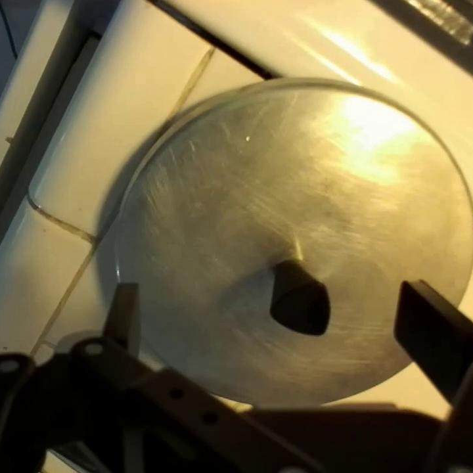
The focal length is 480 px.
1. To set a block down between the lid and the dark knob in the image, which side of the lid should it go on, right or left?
Right
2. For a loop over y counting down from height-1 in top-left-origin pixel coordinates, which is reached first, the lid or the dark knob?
The dark knob
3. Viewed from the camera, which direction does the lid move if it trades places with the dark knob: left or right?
Right
